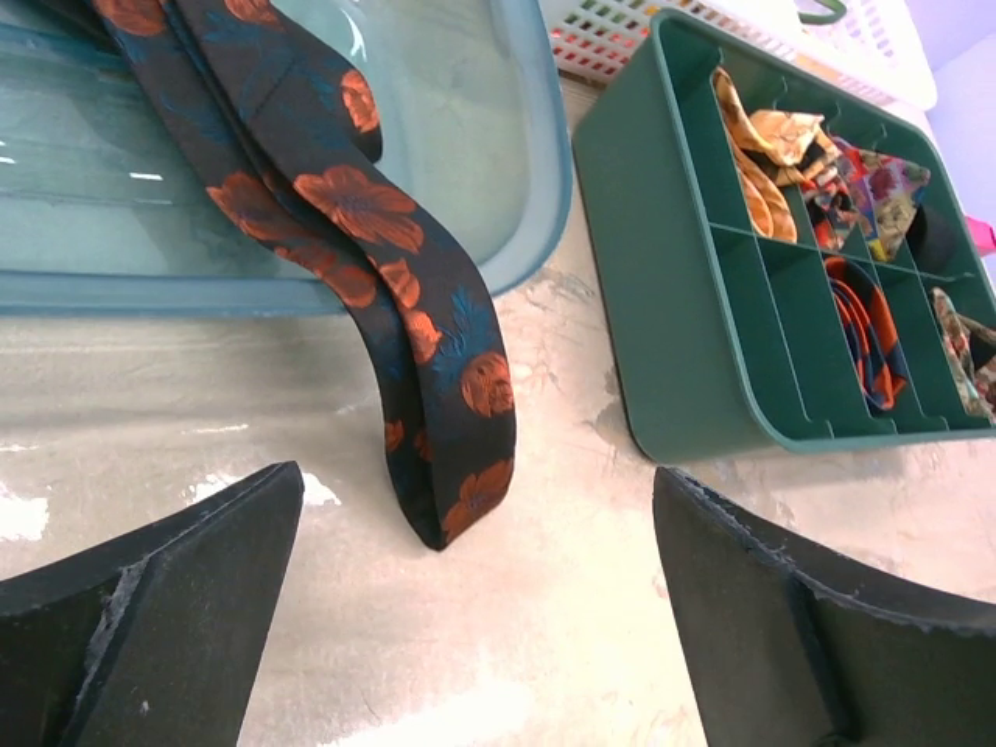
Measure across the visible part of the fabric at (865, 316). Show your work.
Real span ≈ 9.1 cm
Edges: (849, 260), (892, 406)
Span in the image = √((892 - 849)² + (406 - 260)²) = 152 px
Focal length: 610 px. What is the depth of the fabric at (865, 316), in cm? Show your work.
Depth = focal length × real span / span in the image = 610 × 9.1 / 152 = 36.5 cm
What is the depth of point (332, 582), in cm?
22.4
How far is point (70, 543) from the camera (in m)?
0.188
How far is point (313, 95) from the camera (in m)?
0.217
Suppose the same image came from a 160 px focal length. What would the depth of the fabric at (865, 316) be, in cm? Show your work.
Depth = focal length × real span / span in the image = 160 × 9.1 / 152 = 9.6 cm
